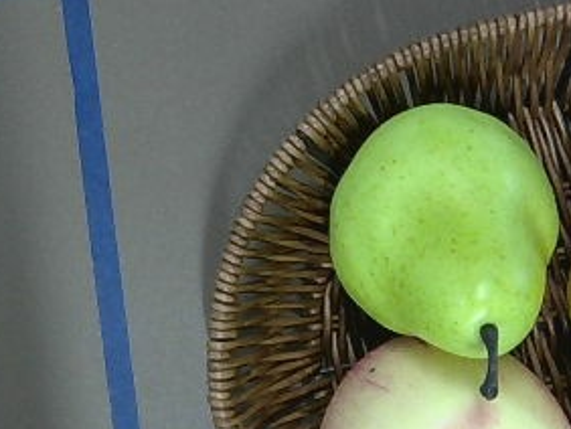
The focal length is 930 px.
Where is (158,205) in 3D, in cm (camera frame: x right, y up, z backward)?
(-4.8, 0.3, -35.3)

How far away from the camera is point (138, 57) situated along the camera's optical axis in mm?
345

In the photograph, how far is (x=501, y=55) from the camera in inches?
12.73

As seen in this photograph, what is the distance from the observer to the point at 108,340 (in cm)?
35.8

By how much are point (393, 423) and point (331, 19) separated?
0.484 feet

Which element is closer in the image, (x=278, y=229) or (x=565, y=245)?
(x=278, y=229)

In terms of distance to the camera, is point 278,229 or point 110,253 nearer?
point 278,229

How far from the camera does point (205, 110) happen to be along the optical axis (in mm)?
350

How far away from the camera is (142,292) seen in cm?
35.7

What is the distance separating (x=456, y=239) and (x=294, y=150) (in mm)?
64

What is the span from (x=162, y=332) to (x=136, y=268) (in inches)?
1.06

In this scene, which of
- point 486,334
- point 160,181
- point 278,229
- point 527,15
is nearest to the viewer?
point 486,334

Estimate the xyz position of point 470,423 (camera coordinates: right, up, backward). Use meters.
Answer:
(0.055, -0.062, -0.294)

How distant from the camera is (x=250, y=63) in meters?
0.35

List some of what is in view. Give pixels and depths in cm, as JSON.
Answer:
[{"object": "pear", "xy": [444, 219], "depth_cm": 28.2}, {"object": "basket", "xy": [280, 328], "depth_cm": 34.5}]

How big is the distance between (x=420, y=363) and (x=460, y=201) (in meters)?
0.06

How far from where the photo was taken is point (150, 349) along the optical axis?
0.36 meters

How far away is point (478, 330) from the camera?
0.27m
